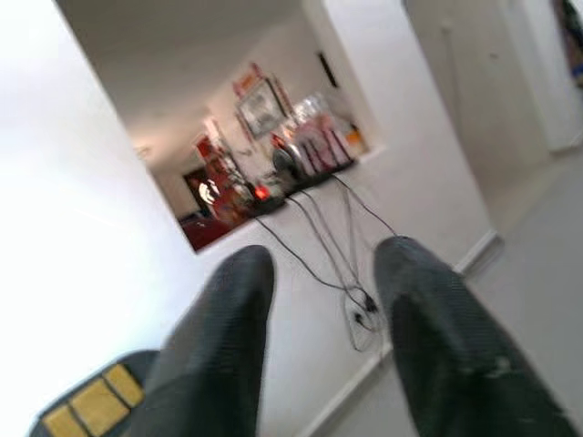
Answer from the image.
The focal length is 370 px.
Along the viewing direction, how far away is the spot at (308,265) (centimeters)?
129.7 centimeters
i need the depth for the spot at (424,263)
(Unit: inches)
3.2 inches
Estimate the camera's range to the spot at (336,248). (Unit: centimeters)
136.0 centimeters
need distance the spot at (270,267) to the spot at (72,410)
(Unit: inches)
41.1 inches
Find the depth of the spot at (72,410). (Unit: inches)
34.7 inches
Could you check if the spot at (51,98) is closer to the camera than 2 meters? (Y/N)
Y
